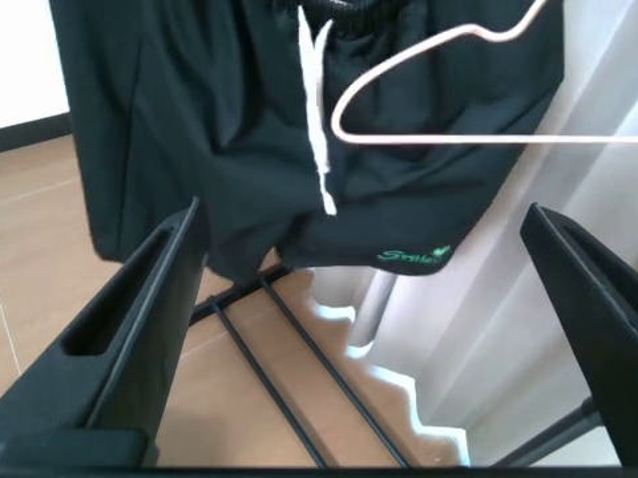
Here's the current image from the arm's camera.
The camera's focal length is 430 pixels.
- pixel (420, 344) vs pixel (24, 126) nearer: pixel (420, 344)
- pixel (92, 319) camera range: 11cm
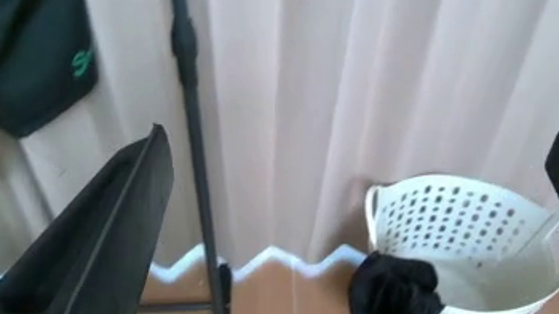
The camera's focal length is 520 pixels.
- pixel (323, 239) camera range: 130cm
